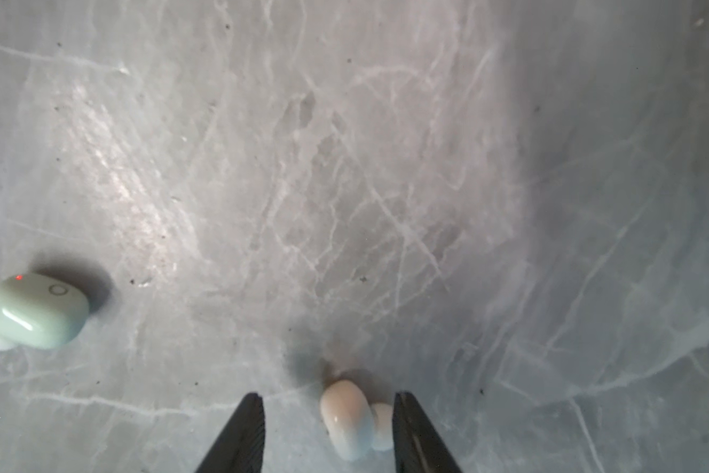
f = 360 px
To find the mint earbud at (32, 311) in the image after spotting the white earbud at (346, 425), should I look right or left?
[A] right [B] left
B
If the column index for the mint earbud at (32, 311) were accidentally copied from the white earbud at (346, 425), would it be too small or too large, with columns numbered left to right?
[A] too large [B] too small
A
